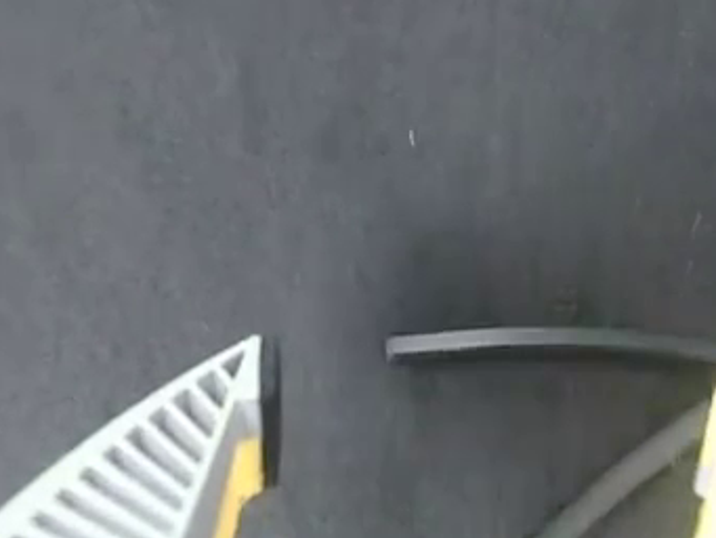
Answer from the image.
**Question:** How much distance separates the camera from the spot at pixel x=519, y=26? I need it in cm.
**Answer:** Somewhere near 14.8 cm.

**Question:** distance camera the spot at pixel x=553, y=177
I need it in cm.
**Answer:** Around 15.1 cm.

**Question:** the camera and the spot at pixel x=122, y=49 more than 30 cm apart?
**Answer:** nope

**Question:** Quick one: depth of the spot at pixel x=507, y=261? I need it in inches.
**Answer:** Depth: 6.0 in.

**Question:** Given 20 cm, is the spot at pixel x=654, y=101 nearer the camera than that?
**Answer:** yep

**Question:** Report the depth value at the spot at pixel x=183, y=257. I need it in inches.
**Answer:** I'd estimate 6.1 in.

